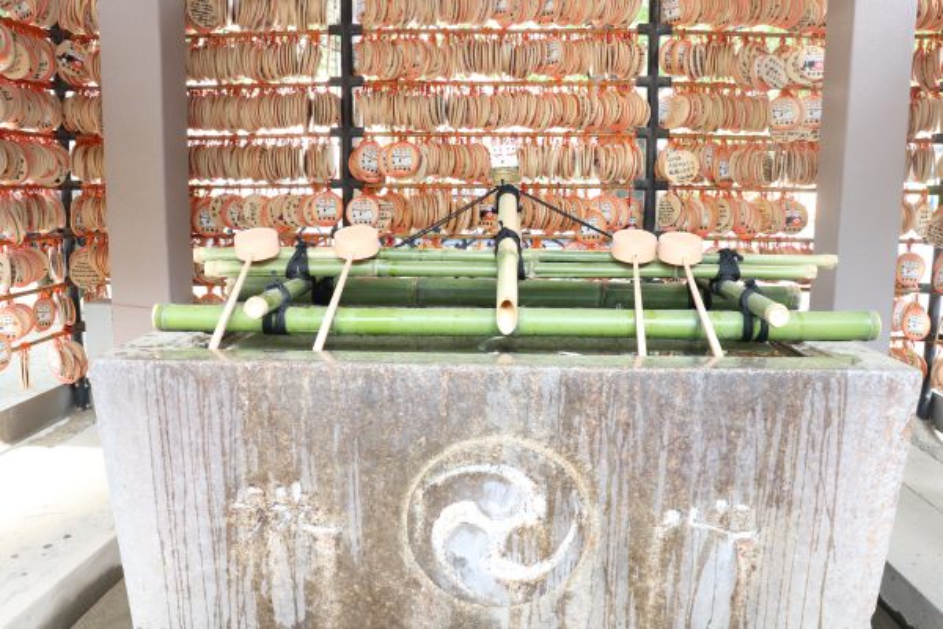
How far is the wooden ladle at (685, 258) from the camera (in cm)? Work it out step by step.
Edge pixels: (690, 232), (713, 356)
Actual size ≈ 32.2 cm
Apparent size = sqrt((713 - 690)^2 + (356 - 232)^2) = 126 px
Focal length ≈ 810 px
Depth = focal length * actual size / apparent size = 810 * 32.2 / 126 = 207.0 cm
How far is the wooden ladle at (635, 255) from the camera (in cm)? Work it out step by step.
Edge pixels: (649, 231), (637, 356)
Actual size ≈ 32.8 cm
Apparent size = sqrt((649 - 637)^2 + (356 - 231)^2) = 126 px
Depth = focal length * actual size / apparent size = 810 * 32.8 / 126 = 210.9 cm
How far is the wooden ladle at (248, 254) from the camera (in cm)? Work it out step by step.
Edge pixels: (249, 228), (219, 348)
Actual size ≈ 32.4 cm
Apparent size = sqrt((249 - 219)^2 + (348 - 228)^2) = 124 px
Depth = focal length * actual size / apparent size = 810 * 32.4 / 124 = 211.6 cm
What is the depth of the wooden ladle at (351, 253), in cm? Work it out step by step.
Edge pixels: (345, 226), (321, 352)
Actual size ≈ 33.5 cm
Apparent size = sqrt((345 - 321)^2 + (352 - 226)^2) = 128 px
Depth = focal length * actual size / apparent size = 810 * 33.5 / 128 = 212.0 cm
